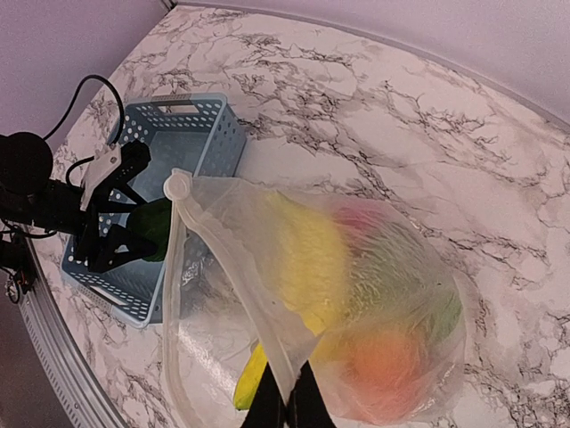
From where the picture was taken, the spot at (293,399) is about 6.9 cm away.
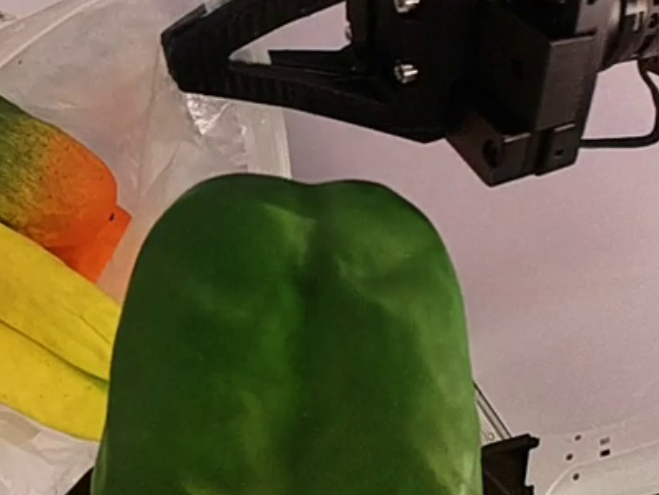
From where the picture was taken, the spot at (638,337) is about 54.7 cm away.
